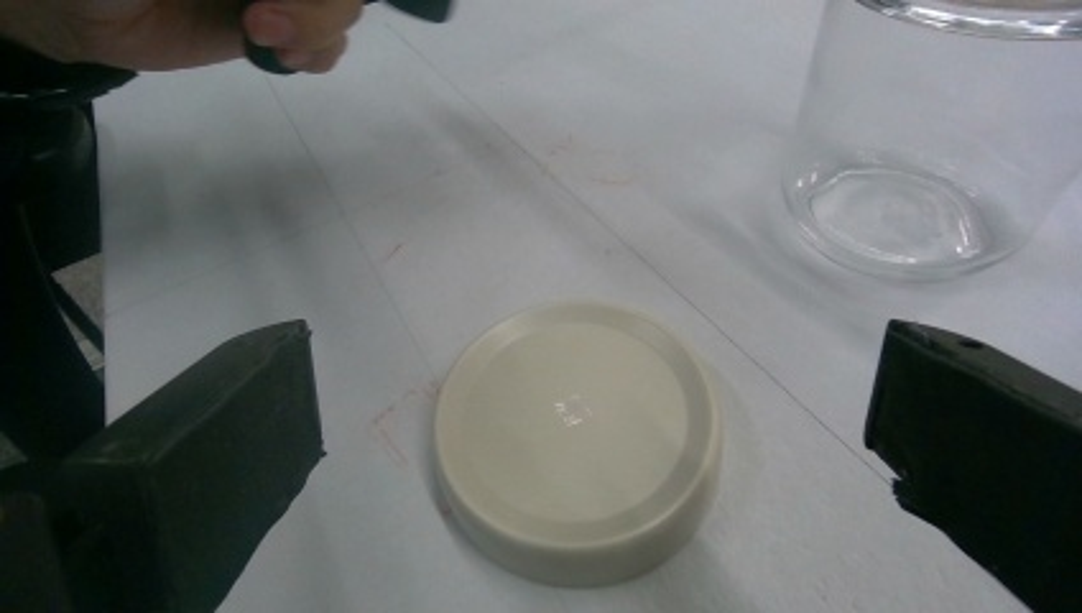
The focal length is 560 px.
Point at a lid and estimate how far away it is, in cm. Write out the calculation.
Position in the image: (575, 432)
Endpoints: (435, 444), (720, 444)
Size in the image = 720 - 435 = 285 px
Actual size ≈ 7.9 cm
Distance = focal length * actual size / size in the image = 560 * 7.9 / 285 = 15.5 cm
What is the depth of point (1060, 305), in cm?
18.6
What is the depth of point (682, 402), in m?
0.16
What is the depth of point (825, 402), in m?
0.17
